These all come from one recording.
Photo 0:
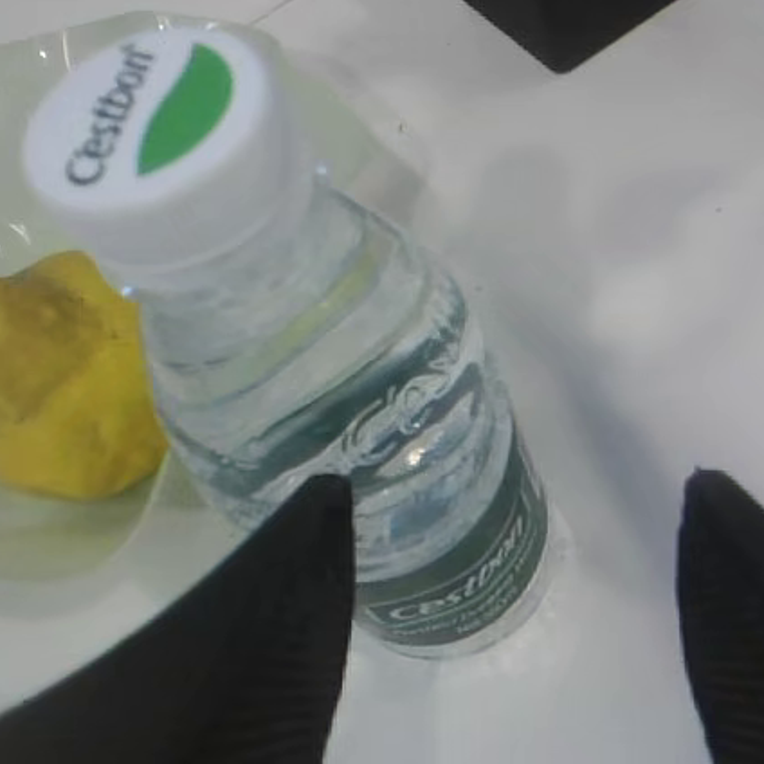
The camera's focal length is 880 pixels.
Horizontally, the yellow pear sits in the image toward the left.
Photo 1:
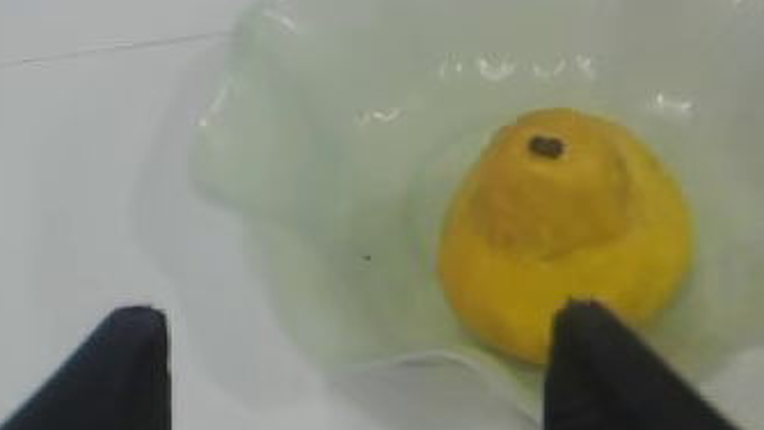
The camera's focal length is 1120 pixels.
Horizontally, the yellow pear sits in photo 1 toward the right.
